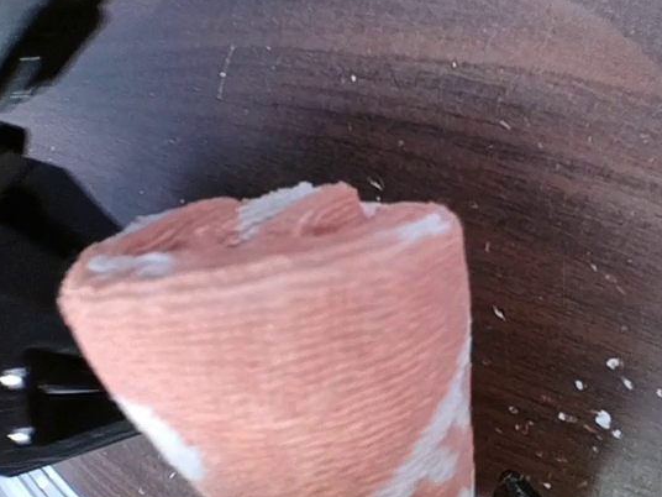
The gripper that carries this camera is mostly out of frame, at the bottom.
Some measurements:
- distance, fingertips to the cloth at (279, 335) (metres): 0.065
